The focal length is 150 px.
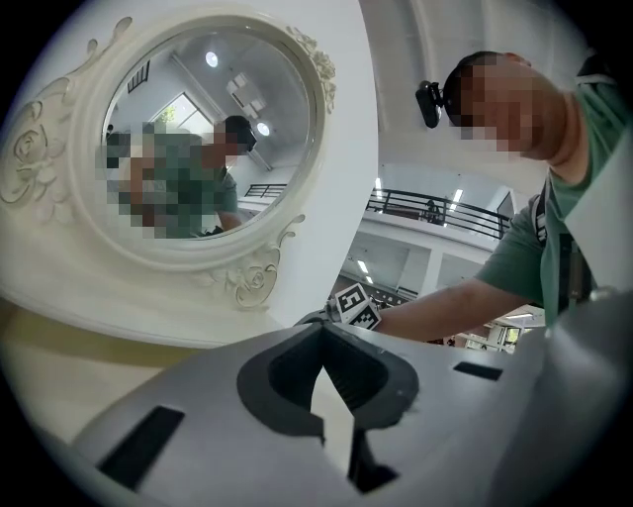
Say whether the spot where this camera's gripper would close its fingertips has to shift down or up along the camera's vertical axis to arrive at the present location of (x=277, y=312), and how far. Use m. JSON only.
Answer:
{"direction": "down", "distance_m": 0.148}

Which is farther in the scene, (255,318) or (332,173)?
(332,173)

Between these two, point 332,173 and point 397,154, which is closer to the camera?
point 332,173

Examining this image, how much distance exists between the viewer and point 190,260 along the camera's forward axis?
215mm

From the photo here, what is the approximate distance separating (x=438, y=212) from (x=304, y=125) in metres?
3.651

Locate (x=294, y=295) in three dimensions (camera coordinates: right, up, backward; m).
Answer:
(-0.089, -0.161, -0.535)

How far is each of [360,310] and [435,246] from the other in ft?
9.721

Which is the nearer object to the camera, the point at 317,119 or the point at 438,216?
the point at 317,119

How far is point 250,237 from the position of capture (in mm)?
316

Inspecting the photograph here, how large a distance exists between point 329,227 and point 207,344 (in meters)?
0.573

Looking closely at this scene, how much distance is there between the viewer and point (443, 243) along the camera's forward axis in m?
2.288

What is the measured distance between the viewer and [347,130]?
0.519m

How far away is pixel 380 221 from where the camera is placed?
2.927 metres

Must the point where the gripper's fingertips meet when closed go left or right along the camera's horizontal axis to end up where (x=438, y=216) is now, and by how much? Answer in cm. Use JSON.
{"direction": "right", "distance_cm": 266.9}

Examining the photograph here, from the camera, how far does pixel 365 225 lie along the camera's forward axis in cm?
310.6

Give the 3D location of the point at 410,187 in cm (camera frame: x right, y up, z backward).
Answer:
(285.9, 199.5, -397.7)

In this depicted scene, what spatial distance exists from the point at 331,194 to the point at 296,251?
272 mm

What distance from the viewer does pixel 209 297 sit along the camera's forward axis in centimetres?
26.9

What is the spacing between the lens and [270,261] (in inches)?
15.29

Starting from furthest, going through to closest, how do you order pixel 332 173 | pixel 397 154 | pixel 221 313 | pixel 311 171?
pixel 397 154 > pixel 332 173 > pixel 311 171 > pixel 221 313

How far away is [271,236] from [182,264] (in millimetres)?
207

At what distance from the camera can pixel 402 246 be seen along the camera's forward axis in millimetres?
2881

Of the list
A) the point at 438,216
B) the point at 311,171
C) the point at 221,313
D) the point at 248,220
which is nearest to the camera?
the point at 221,313

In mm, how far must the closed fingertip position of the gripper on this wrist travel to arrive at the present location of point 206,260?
257

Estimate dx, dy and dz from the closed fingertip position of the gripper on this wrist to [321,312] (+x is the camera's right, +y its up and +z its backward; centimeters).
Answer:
(0.0, -8.5, -21.8)

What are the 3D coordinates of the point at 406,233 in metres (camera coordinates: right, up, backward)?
(1.732, 0.370, -2.661)

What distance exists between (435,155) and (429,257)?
3.274 meters
